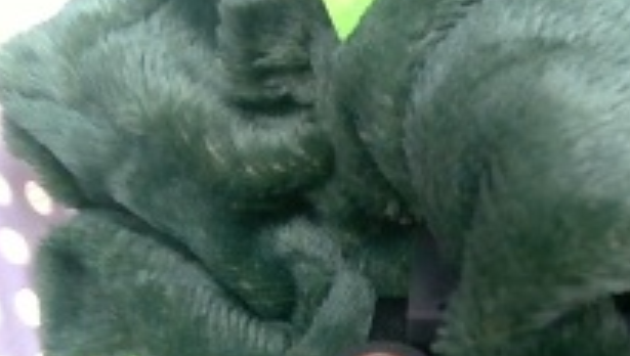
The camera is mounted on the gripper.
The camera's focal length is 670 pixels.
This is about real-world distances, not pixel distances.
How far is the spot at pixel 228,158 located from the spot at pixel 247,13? 21 mm
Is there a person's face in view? No, there isn't.
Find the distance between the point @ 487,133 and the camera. 66 mm
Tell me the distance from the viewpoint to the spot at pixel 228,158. 104 mm
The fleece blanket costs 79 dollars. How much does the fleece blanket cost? The fleece blanket costs 79 dollars.
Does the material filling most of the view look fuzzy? Yes, it has a soft, furry texture.
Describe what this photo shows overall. The photo is a blurry close-up of dark green, furry material bunched into soft folds that fill most of the view. A bright lime green patch shows at the top, and a pale purple surface with bright round spots is visible at the left edge.
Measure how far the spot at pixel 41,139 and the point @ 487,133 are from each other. 83 mm
